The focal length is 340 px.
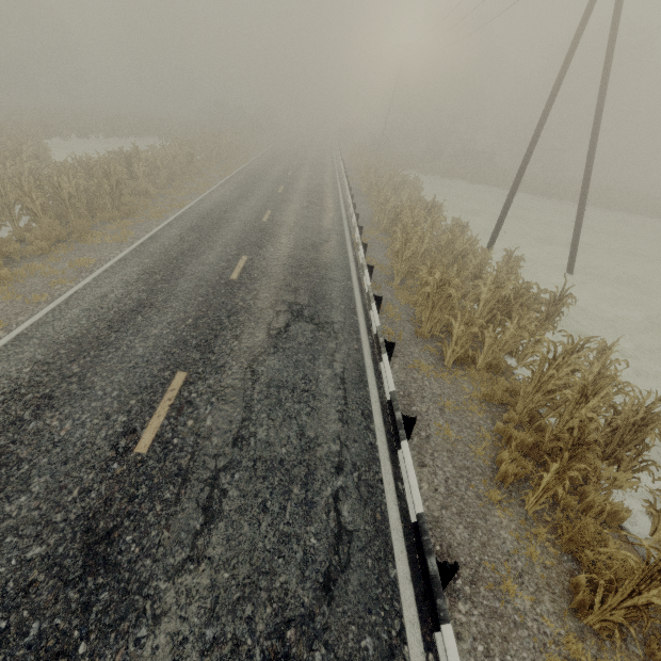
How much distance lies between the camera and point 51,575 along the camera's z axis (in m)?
3.57

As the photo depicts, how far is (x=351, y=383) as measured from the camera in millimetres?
6811

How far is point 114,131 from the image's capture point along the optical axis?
32848mm

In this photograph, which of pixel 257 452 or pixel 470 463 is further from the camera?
pixel 470 463

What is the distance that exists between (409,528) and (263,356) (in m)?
4.04

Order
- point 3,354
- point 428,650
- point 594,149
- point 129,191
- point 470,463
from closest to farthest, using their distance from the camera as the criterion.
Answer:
point 428,650 → point 470,463 → point 3,354 → point 594,149 → point 129,191

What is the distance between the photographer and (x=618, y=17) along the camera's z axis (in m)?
11.0

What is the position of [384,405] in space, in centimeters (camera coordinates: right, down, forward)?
(103, 143, 654)

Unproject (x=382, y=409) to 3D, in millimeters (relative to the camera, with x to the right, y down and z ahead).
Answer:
(963, 1478, 6376)

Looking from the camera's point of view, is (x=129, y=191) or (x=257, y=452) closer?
(x=257, y=452)

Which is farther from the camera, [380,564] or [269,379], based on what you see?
[269,379]

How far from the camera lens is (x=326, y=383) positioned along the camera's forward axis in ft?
21.9

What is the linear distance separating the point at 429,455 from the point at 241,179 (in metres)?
20.8

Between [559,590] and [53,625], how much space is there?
5.65 meters

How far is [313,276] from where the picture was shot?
10677 mm

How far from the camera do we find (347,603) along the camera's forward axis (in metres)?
3.75

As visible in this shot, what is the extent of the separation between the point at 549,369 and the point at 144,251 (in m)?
11.4

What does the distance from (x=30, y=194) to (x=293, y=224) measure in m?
8.92

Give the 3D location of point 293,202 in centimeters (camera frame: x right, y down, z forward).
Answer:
(-196, -682, 1805)

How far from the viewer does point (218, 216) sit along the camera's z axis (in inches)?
569

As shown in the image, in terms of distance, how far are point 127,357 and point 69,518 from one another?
3.09 m

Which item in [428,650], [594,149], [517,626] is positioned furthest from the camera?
[594,149]
